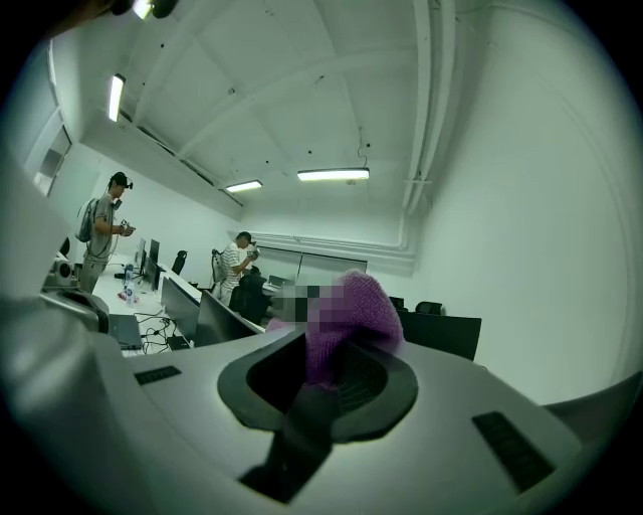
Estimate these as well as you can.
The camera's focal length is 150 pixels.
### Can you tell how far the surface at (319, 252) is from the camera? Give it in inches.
157.2

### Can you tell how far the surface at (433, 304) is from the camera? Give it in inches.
58.5

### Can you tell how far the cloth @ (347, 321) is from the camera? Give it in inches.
2.9

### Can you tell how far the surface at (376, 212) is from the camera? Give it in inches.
133.7

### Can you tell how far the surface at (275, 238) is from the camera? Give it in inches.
162.5

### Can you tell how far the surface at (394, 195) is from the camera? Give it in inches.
122.2

